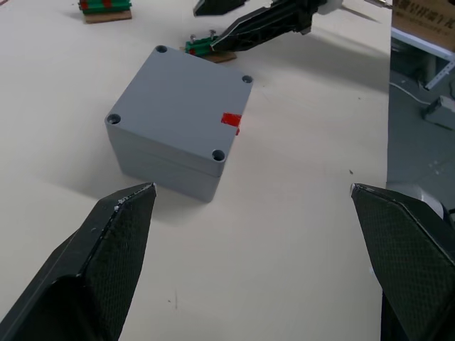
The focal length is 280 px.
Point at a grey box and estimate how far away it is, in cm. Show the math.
Position in the image: (171, 140)
Edge pixels: (118, 100), (232, 140)
Span in pixels = sqrt((232 - 118)^2 + (140 - 100)^2) = 121 px
Real span ≈ 7.1 cm
Distance = focal length * real span / span in pixels = 280 * 7.1 / 121 = 16.4 cm
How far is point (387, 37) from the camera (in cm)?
37.7
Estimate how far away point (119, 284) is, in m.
0.068
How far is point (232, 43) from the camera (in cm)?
24.7
